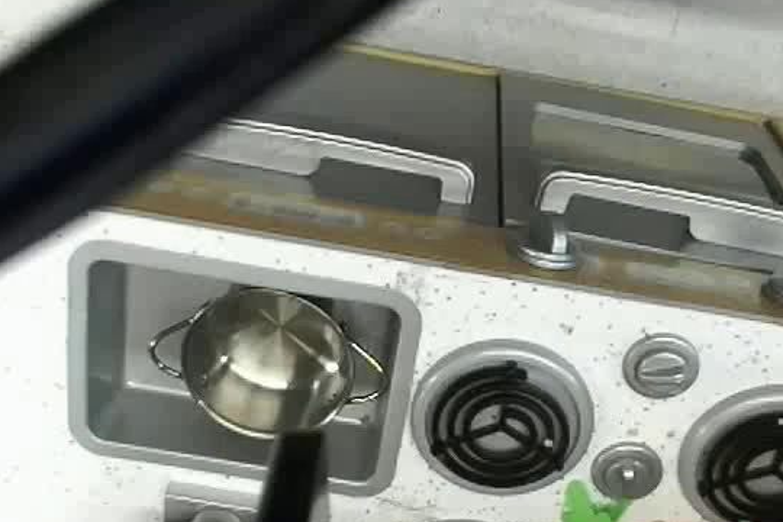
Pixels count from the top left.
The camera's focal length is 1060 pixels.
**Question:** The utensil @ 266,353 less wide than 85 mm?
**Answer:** no

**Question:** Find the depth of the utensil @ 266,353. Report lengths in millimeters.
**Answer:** 777 mm

